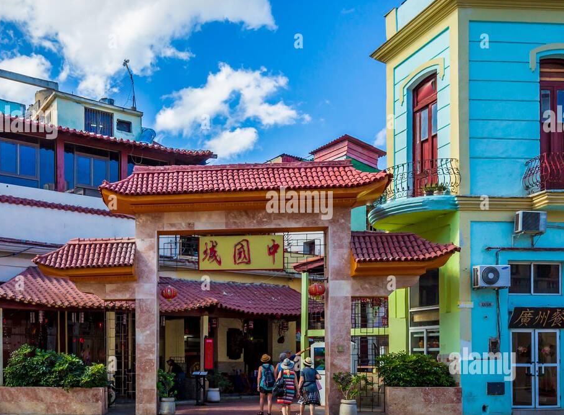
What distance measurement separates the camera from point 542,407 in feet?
54.0

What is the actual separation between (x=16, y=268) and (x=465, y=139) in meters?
14.1

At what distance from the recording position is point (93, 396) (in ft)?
56.5

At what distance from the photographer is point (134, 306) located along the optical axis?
18.7m

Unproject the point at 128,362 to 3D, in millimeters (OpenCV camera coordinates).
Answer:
(-5046, 5100, 22905)

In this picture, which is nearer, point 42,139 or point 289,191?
point 289,191

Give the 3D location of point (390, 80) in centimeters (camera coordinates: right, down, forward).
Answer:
(316, -371, 2045)

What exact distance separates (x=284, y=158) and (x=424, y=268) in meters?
16.0

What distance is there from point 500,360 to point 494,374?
387mm

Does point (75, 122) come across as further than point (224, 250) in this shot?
Yes

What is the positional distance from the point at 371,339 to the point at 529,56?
14.2 m

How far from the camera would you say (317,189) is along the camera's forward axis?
1637cm

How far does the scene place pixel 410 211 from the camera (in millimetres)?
17525

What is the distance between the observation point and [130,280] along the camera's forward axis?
1716cm

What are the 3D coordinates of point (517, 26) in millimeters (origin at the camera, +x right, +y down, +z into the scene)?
(5842, -4476, 17341)

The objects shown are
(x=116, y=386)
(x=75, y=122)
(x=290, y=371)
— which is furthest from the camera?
(x=75, y=122)

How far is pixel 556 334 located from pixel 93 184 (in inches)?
650

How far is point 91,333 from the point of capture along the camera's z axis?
896 inches

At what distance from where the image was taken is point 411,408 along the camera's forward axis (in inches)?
629

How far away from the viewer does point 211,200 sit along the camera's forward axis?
1675 cm

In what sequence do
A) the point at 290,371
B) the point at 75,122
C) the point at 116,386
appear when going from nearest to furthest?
the point at 290,371 < the point at 116,386 < the point at 75,122

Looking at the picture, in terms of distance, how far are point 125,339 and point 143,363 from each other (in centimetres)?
639

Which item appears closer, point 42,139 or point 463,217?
point 463,217
